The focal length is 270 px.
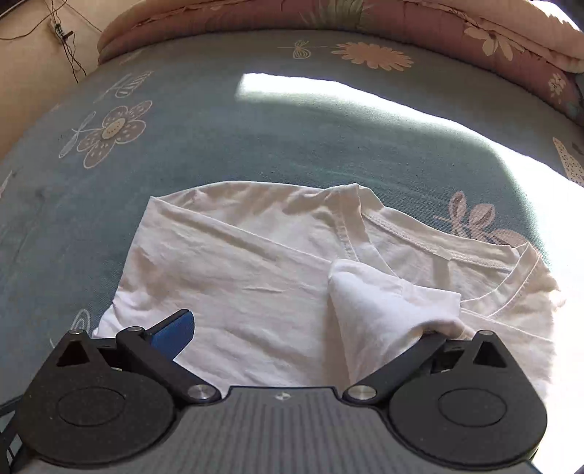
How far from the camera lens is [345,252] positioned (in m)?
0.20

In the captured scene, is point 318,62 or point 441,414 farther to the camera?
point 318,62

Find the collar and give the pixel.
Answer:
[438,251]

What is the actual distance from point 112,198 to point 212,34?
1.998 ft

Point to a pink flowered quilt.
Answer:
[401, 18]

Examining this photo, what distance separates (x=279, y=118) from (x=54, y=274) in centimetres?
31.8

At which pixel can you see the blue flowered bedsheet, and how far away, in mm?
[292,138], 274 mm

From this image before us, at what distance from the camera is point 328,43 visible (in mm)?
418

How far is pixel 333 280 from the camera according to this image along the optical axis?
0.18 metres

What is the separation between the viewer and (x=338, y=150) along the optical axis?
0.848 feet

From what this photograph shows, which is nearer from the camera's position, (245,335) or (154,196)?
(245,335)

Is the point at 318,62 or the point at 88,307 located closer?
the point at 88,307

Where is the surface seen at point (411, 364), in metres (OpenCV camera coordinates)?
(0.038, 0.033, 0.069)

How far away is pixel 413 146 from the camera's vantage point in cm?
25.1

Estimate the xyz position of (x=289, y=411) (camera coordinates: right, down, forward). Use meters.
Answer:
(0.002, 0.035, 0.053)

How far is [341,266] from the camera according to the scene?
0.19 metres

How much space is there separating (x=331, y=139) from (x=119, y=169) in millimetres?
261

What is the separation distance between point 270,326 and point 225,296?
4.1cm

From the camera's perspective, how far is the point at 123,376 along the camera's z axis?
0.06m

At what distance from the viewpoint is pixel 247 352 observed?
175 millimetres
